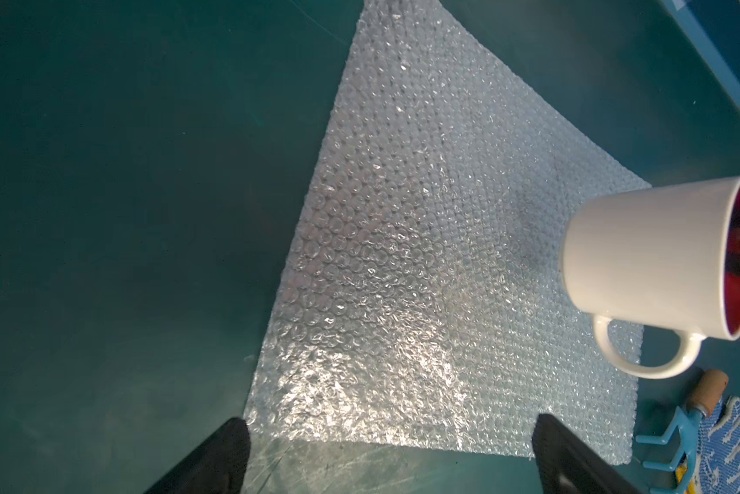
How deep is the bubble wrap at [430, 244] relative to the fingertips, in the gripper's pointing direction? about 12.5 cm
To center the mug at [644, 263] on the gripper's axis, what sideways and vertical motion is required? 13.5 cm to the right, 0.9 cm up
How far must the arm move sideways so the gripper is aligned with the bubble wrap at [430, 244]? 2.8 cm to the right
What advance is still needed to bring the fingertips level with the mug at [644, 263]? about 7.1 cm
